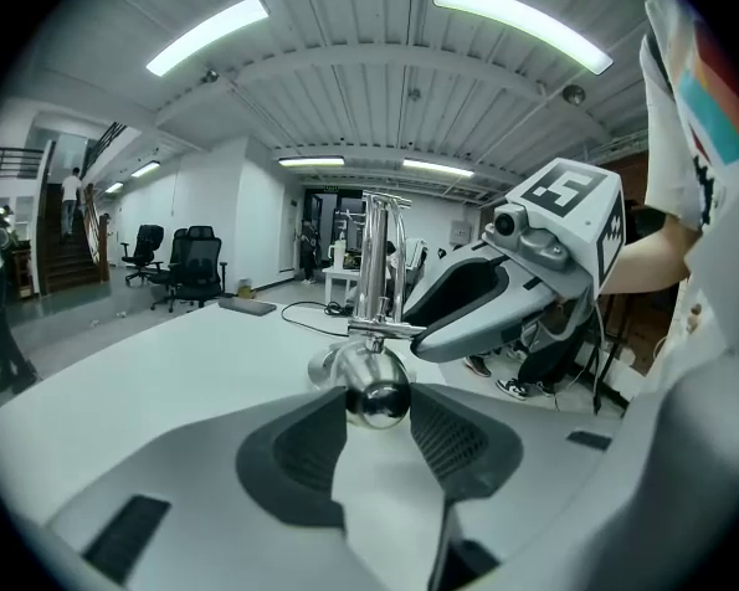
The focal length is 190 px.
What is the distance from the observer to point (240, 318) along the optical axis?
40.4cm

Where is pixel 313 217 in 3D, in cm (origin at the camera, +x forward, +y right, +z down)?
(461.2, -147.5, -202.7)

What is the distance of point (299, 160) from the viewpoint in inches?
107.66

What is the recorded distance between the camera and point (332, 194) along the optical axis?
4.43 meters

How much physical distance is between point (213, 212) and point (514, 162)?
5.39 m

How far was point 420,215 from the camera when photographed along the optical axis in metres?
4.22

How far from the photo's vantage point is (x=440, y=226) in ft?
14.00

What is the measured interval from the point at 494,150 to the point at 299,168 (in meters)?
3.95

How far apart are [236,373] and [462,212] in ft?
16.82

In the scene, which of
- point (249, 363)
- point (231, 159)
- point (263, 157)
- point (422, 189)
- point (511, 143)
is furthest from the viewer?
point (422, 189)

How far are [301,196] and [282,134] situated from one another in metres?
2.18

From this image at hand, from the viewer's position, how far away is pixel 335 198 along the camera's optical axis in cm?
446.0

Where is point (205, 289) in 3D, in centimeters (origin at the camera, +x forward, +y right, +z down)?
(185.4, -195.9, -6.1)

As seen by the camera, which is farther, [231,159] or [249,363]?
[231,159]

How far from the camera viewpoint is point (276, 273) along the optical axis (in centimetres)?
421.4

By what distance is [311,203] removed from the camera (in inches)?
178.32

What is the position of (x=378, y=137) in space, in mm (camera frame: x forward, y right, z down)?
(2565, 115, -2646)

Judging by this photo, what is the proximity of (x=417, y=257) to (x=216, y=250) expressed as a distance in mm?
2514

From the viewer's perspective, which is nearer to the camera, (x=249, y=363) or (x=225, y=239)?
(x=249, y=363)

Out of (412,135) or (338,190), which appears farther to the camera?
(338,190)

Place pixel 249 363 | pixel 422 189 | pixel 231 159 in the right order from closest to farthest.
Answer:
1. pixel 249 363
2. pixel 231 159
3. pixel 422 189

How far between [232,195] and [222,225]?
52.6cm

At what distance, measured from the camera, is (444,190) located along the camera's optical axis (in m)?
3.95
